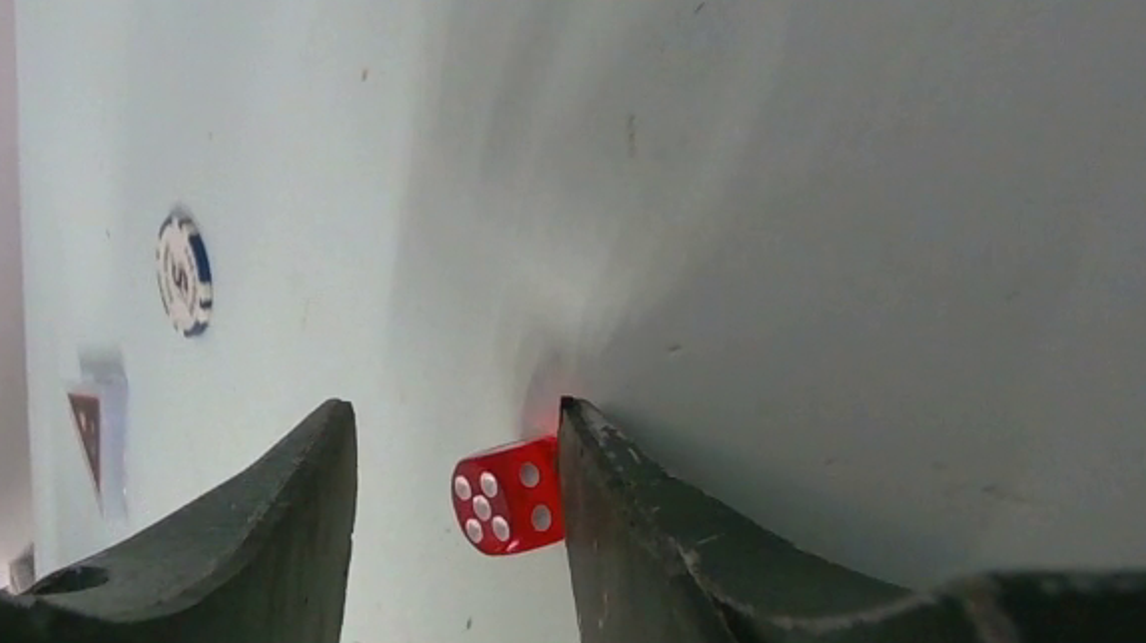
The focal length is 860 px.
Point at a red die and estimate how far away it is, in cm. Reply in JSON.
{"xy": [508, 496], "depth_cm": 14.8}
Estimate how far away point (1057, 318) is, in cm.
9.1
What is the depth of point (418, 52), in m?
0.17
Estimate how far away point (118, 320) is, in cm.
35.2
